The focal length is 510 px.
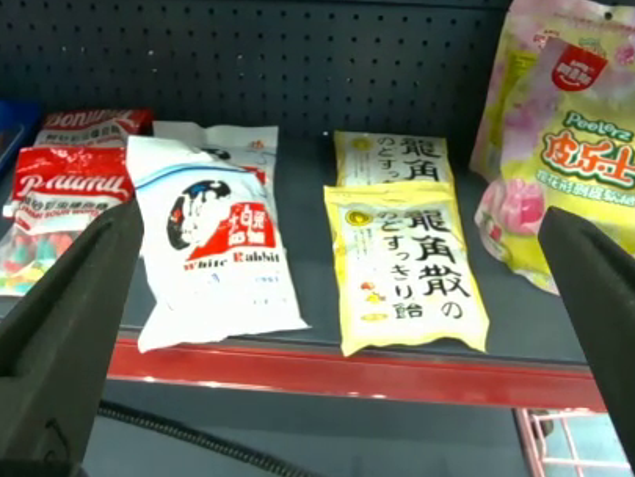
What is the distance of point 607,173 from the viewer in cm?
41.8

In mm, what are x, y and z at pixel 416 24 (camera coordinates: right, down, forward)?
(97, -212, 517)

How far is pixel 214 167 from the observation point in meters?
0.474

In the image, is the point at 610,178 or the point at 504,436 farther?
the point at 504,436

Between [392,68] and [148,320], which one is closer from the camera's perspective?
[148,320]

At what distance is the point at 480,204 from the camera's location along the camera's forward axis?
53.3cm

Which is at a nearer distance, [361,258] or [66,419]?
[66,419]

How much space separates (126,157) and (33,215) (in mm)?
103

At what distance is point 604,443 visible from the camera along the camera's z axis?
81.6 centimetres

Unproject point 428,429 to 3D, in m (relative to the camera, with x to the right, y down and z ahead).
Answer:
(0.164, 0.283, 0.768)

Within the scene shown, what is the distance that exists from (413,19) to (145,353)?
400 millimetres

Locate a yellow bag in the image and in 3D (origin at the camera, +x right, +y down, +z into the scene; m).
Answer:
(410, 267), at (0.083, 0.027, 0.471)

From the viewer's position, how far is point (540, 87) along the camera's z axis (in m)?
0.441

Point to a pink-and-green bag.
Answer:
[590, 126]

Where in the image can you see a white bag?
(204, 236)

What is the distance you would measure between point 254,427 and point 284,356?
1.242 ft

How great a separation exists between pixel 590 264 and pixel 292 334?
0.348 meters

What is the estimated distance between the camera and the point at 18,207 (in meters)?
0.482

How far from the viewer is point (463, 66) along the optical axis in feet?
1.800

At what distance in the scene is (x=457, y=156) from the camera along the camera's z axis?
61.4cm
